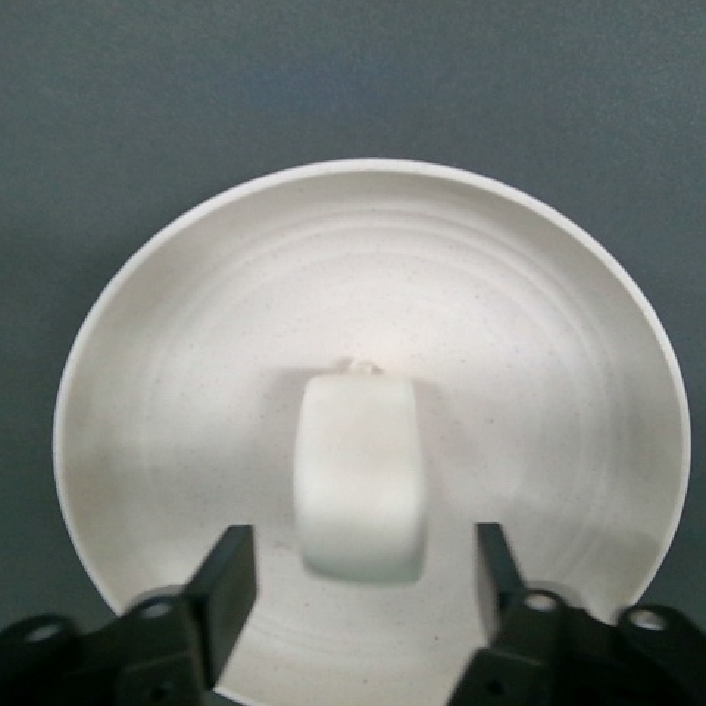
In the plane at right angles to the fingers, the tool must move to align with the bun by 0.00 m left and 0.03 m up.
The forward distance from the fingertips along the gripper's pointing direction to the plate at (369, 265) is 0.02 m.
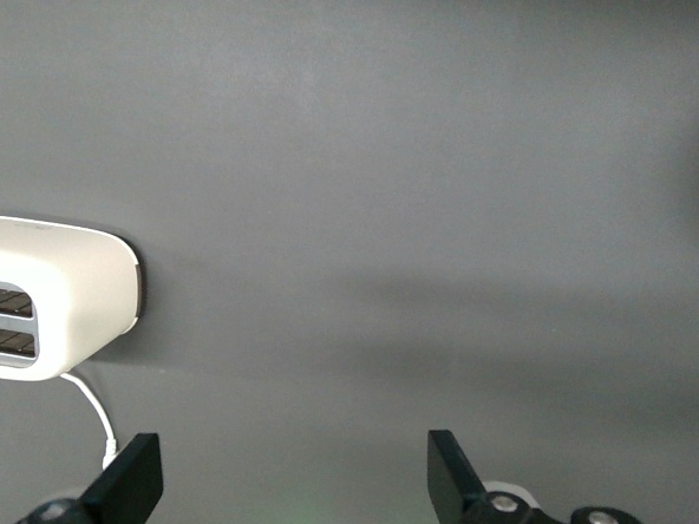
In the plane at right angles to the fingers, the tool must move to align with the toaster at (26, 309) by 0.28 m left and 0.02 m up.
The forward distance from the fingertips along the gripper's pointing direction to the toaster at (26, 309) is 0.28 m.
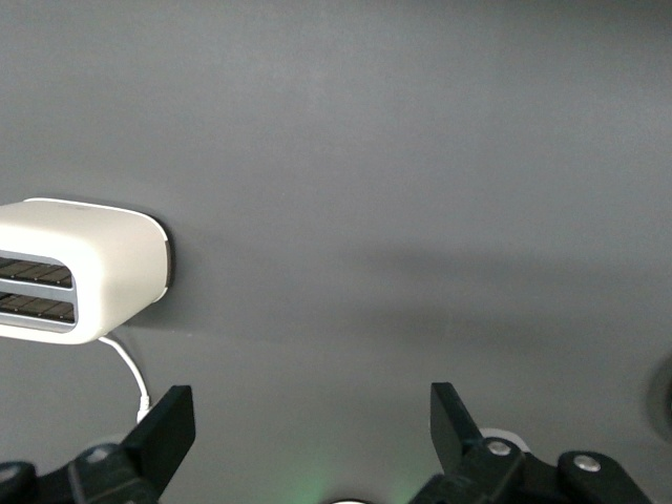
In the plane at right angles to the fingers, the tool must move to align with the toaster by 0.26 m left and 0.03 m up.
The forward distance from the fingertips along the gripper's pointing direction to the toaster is 0.26 m.
